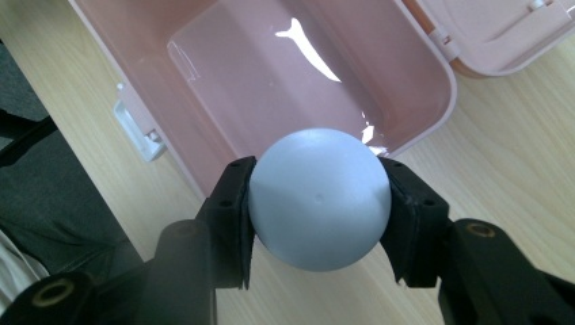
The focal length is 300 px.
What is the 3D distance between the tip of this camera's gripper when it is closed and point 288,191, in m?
0.030

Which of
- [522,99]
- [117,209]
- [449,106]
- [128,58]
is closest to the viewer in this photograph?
[449,106]

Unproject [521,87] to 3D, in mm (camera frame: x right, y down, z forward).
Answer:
(221, -71, 276)

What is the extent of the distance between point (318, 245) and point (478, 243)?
0.125 ft

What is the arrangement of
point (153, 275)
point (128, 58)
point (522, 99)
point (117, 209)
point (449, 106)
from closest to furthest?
point (153, 275) → point (449, 106) → point (128, 58) → point (522, 99) → point (117, 209)

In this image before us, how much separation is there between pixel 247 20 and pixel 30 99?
3.687ft

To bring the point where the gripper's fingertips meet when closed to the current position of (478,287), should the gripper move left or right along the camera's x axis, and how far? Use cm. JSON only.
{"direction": "right", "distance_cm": 2.7}

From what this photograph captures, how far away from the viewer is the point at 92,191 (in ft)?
1.281

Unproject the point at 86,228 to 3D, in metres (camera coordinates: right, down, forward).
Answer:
(-0.276, 0.091, 0.403)

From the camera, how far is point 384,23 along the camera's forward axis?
0.636ft

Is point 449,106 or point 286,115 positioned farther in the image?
point 286,115

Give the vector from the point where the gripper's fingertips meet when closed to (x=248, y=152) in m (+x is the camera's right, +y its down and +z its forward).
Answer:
(-0.047, -0.016, 0.186)

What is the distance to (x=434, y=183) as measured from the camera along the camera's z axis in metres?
0.286

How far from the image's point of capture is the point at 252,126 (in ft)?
0.975

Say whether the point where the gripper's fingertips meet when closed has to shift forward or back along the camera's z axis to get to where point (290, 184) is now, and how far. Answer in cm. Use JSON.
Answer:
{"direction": "back", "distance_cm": 2.8}

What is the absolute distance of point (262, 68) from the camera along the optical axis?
0.966ft

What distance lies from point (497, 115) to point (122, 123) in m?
0.323

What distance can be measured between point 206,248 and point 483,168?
30.0cm

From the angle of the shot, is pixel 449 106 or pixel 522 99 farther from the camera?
pixel 522 99

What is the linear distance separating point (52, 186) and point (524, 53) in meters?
0.509

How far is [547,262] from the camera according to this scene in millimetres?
278

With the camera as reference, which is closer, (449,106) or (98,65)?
(449,106)

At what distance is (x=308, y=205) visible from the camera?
0.271 ft

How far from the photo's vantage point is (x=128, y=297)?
6.1 cm

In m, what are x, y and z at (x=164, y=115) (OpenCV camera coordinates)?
(-0.080, -0.031, 0.194)

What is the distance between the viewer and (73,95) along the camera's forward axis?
1.029ft
